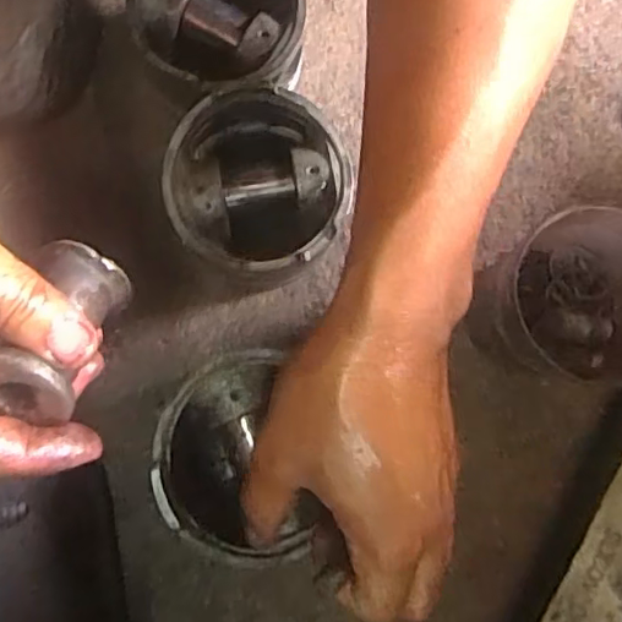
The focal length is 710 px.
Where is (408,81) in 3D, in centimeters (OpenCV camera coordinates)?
(3.5, -8.4, 25.1)

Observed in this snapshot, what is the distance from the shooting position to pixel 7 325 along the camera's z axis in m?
0.220

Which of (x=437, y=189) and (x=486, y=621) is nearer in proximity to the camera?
(x=437, y=189)

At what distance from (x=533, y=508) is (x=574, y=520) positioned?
0.070 ft

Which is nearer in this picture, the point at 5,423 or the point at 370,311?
the point at 5,423

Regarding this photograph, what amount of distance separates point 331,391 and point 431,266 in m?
0.060

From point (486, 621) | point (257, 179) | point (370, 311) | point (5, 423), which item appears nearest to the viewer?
point (5, 423)

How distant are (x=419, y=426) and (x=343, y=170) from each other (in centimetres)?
13.7

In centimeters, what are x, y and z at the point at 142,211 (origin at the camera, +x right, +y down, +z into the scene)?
(-10.3, -6.2, 41.9)

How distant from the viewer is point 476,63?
0.797 feet

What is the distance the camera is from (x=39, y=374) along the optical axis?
0.738ft

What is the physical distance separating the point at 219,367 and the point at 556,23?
0.206 m

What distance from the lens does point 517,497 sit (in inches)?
16.46

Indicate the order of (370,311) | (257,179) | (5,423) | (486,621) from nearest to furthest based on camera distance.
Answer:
(5,423) < (370,311) < (257,179) < (486,621)

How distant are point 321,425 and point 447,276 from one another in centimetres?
7.4

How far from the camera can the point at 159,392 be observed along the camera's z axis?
1.355 ft

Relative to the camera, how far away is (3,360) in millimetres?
223

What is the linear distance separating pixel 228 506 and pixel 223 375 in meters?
0.086

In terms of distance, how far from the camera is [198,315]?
41.7cm

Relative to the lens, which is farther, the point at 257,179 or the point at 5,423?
the point at 257,179

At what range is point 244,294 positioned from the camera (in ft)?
1.367

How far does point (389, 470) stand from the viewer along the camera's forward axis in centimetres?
27.6

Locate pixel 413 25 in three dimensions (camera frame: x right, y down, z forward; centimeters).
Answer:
(3.6, -10.4, 24.7)
